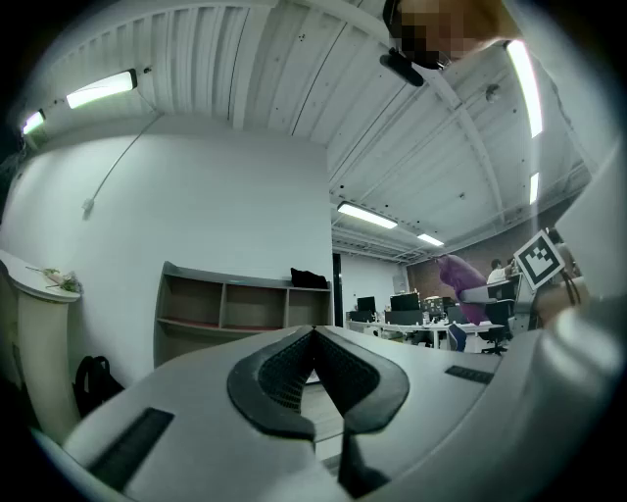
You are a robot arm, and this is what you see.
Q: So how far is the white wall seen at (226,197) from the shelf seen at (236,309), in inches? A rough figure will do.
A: I get 29 inches.
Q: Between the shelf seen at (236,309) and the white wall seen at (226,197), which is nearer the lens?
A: The shelf is closer to the camera.
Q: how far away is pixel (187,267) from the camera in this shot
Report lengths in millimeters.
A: Depth: 675 millimeters.
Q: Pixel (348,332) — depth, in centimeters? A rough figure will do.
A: Close to 9 centimeters.
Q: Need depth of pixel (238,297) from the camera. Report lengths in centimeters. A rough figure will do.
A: It's 74 centimeters away.
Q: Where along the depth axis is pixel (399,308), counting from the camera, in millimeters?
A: Its depth is about 2457 millimeters.
